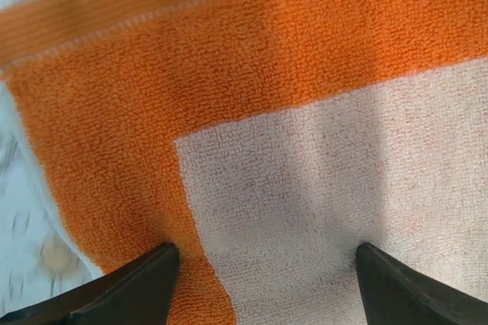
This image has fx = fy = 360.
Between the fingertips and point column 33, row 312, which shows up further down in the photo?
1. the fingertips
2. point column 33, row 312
2. point column 33, row 312
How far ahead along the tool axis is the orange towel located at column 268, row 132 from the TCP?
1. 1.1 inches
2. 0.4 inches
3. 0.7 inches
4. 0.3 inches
1. 1.1 inches
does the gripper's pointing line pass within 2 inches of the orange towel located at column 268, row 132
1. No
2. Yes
2. Yes
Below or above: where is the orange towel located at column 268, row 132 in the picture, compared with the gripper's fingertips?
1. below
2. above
2. above
